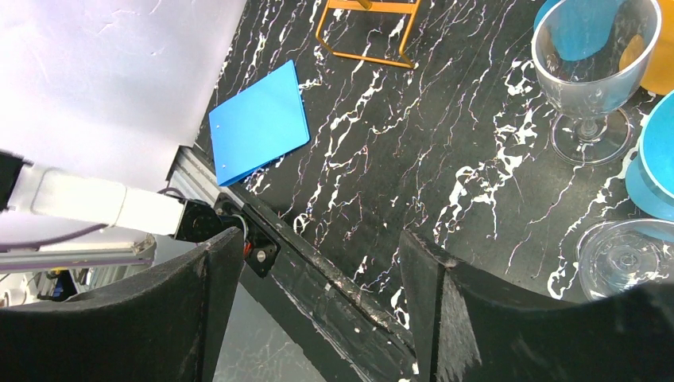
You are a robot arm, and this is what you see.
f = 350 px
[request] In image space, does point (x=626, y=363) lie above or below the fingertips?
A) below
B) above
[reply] A)
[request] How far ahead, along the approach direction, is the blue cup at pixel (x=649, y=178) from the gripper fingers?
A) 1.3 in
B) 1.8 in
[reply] B)
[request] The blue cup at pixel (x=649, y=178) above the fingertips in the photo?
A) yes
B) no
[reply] A)
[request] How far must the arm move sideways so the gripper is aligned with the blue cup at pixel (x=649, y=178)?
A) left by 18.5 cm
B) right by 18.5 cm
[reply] B)
